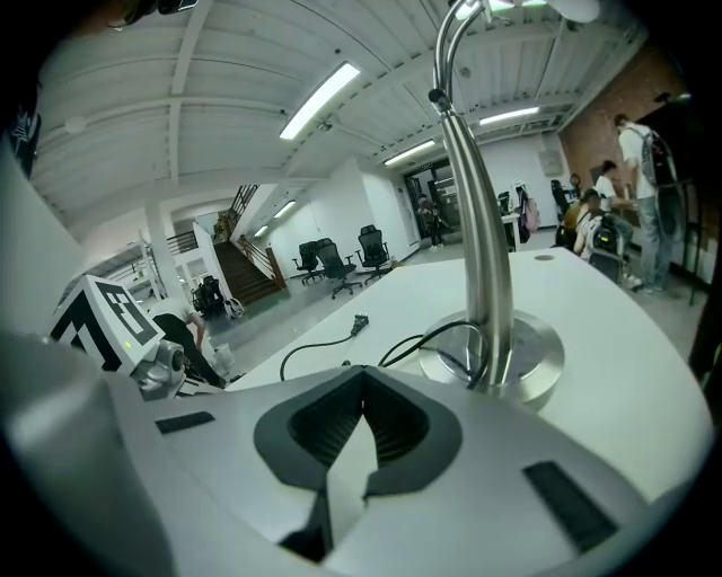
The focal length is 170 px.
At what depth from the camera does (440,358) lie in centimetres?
15.5

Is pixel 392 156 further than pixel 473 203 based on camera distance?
Yes

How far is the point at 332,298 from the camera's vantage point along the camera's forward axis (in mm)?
3274

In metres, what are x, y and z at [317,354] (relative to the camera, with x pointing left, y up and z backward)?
(0.079, -0.119, -0.276)

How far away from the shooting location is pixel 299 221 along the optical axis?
4846mm

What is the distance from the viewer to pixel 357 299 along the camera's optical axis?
0.48 meters

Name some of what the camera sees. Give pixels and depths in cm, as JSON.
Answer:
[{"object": "curved metal stem", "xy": [480, 224], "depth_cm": 10.7}]

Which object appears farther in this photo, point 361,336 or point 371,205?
point 371,205

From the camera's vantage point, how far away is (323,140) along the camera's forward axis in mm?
2196

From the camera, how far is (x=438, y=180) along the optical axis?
13.989 feet

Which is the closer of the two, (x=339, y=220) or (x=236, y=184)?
(x=236, y=184)

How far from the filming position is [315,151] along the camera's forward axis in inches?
97.08

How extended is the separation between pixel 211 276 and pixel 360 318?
5.39 m

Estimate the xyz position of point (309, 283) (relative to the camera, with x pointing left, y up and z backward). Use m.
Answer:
(1.635, 0.061, -5.019)

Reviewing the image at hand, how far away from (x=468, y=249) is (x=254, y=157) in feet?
11.67

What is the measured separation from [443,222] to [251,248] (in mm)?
5946

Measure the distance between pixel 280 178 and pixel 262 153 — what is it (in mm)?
701

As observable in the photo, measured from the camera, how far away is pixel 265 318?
3.23 meters
